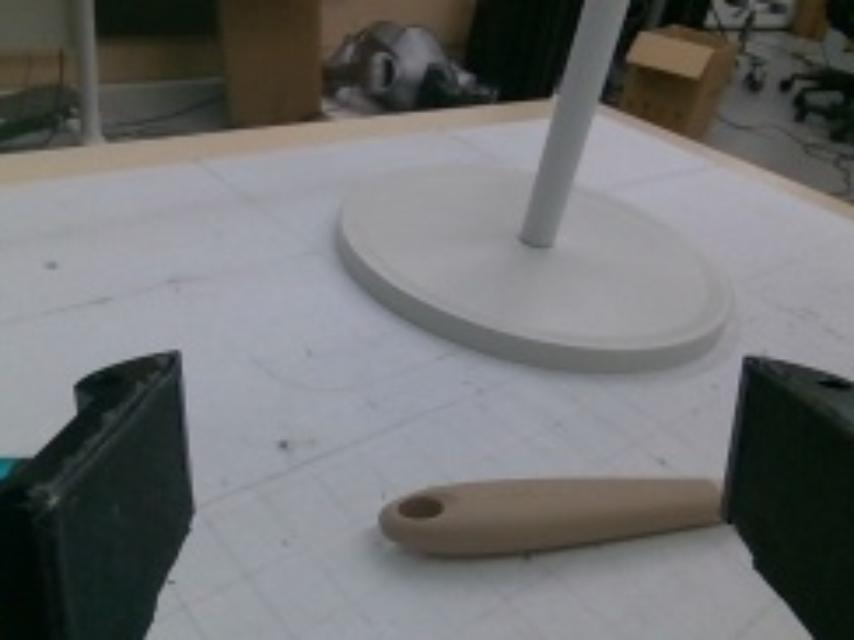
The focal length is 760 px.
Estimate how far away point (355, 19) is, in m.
2.860
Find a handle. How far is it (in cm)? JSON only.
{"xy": [495, 515], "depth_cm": 23.0}
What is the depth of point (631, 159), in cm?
58.7
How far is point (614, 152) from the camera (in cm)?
59.8
